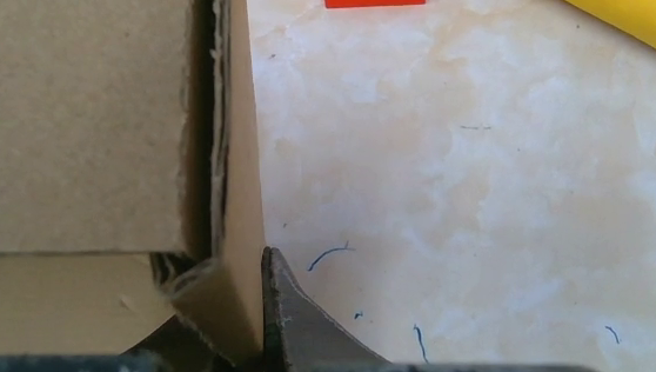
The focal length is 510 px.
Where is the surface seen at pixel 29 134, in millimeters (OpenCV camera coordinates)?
(-35, -6, 57)

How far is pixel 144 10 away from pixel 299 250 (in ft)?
0.54

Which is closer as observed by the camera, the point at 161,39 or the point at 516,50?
the point at 161,39

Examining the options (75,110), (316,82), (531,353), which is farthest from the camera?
(316,82)

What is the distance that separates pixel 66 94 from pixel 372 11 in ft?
0.73

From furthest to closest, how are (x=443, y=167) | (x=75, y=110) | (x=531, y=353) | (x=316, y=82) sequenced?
(x=316, y=82) > (x=443, y=167) > (x=531, y=353) > (x=75, y=110)

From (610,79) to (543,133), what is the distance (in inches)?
1.52

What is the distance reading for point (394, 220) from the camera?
0.22 meters

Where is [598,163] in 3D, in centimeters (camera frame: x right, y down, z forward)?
(10.9, -0.9, 21.8)

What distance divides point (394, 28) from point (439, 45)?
24 millimetres

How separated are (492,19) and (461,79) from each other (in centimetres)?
3.6

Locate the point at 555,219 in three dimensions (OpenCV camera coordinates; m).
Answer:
(0.089, 0.013, 0.211)

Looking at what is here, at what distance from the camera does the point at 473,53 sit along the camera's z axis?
244mm

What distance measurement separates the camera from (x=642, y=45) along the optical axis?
235 mm

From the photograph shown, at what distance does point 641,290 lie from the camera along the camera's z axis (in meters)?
0.20

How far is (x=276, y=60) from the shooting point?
25.7 cm

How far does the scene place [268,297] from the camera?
10.5cm

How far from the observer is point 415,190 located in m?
0.22

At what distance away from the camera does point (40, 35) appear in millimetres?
60

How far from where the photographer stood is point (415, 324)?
201mm

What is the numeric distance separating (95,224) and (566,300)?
18.8 cm

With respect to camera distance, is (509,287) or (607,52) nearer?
(509,287)

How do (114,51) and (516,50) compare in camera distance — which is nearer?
(114,51)
